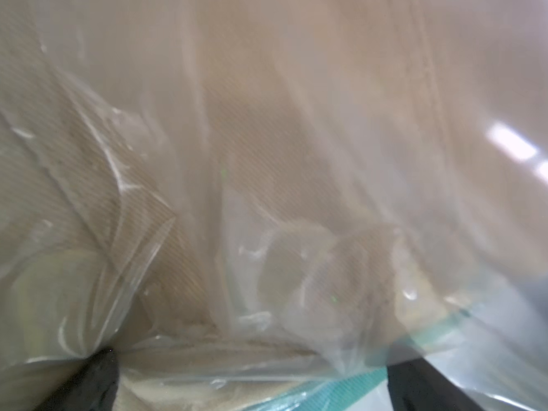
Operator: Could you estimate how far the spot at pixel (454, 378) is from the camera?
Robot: Maybe 166 millimetres.
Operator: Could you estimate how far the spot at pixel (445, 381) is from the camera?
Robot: Maybe 78 millimetres.
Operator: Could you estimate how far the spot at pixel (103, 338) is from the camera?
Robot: Maybe 95 millimetres.
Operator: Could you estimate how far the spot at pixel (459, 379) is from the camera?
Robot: Maybe 167 millimetres.
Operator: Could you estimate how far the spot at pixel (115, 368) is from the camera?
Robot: Maybe 89 millimetres.
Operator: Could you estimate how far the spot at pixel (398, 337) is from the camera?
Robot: Maybe 140 millimetres.
